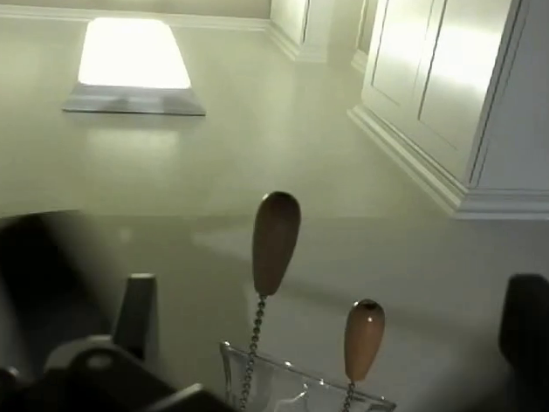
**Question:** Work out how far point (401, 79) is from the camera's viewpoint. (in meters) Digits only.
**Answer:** 2.383

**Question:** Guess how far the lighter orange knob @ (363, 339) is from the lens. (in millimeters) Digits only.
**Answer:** 314

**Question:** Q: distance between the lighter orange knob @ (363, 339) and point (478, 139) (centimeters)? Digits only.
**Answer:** 167.1

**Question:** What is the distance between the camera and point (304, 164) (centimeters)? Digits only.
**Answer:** 220.2

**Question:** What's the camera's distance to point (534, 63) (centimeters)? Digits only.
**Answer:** 181.8

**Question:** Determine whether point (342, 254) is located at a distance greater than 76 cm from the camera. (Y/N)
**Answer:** Y

